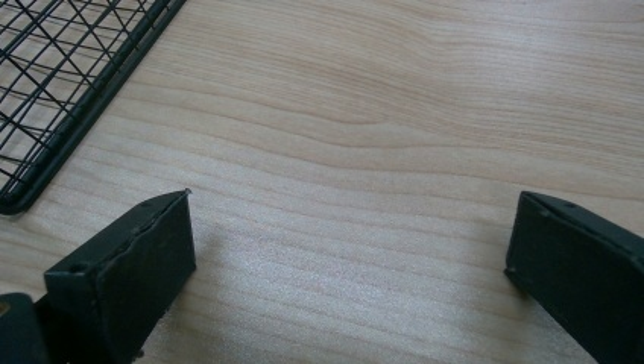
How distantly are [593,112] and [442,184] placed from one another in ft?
0.221

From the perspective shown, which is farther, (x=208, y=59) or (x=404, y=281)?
(x=208, y=59)

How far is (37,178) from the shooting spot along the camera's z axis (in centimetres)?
10.7

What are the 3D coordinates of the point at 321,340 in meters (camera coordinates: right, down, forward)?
(0.000, 0.042, 0.087)

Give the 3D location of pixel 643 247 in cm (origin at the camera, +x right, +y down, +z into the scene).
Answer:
(5.8, 1.2, 6.0)

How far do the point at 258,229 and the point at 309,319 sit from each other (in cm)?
3.0

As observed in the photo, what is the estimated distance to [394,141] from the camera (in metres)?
0.115

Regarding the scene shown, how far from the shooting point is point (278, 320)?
8.9 centimetres

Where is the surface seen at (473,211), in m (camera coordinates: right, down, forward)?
(0.047, 0.009, 0.103)

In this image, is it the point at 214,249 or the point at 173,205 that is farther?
the point at 214,249

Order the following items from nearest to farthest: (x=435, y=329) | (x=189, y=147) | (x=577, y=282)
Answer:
(x=577, y=282), (x=435, y=329), (x=189, y=147)

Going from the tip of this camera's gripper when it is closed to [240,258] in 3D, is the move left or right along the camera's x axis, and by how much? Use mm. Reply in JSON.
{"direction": "left", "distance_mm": 32}

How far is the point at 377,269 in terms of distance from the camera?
0.095m

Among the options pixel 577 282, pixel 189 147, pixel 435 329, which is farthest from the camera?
pixel 189 147

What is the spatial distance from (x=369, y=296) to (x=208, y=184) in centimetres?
6.1

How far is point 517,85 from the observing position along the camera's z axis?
12.7cm

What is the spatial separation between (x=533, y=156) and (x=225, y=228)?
10.5 cm

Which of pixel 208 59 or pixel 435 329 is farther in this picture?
pixel 208 59

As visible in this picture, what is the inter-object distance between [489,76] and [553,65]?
0.091 feet

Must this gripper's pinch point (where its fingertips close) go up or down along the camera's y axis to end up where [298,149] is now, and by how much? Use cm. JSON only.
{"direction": "up", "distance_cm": 1.8}

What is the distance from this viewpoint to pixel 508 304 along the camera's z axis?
91 mm

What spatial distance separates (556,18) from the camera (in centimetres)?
14.4

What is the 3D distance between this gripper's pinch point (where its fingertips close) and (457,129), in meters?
0.047

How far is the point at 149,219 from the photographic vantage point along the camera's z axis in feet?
0.223

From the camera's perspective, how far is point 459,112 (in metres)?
0.121

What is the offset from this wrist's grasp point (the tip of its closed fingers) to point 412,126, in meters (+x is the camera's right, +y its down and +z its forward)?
(0.024, -0.026, 0.005)

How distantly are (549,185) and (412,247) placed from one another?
0.170 feet
